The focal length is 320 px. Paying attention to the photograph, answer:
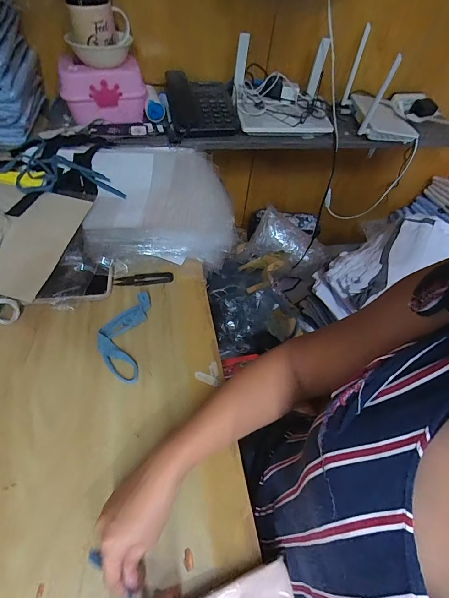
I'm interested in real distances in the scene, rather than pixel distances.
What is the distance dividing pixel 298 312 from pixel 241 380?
59.3 centimetres

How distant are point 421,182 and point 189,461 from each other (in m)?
1.323

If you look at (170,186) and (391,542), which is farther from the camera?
(170,186)

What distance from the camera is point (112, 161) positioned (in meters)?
0.632

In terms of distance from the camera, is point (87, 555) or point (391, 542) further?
point (87, 555)

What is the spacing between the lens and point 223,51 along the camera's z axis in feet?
3.168

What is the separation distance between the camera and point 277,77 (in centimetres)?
77.3

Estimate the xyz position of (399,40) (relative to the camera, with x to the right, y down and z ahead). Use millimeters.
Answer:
(462, -685, 835)

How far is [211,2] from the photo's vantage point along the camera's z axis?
75.8cm

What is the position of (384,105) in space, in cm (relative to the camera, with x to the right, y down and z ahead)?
(43.0, -52.1, 84.7)

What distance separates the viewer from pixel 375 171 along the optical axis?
3.458ft

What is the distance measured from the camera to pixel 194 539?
1.099 feet

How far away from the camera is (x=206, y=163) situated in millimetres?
644

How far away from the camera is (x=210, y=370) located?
0.461m

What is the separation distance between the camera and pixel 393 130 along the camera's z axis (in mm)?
781

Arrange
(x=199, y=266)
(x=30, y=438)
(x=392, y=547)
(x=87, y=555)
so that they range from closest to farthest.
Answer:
(x=392, y=547) < (x=87, y=555) < (x=30, y=438) < (x=199, y=266)

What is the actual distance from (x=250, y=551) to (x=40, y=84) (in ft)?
3.237

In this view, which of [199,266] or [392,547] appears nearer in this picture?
[392,547]

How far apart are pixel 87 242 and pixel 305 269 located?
704mm

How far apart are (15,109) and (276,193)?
87.2 cm

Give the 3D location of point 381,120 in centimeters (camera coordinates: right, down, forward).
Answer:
(39.8, -45.2, 79.9)

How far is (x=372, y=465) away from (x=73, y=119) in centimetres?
84.2

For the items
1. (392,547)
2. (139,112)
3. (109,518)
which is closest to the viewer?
(392,547)
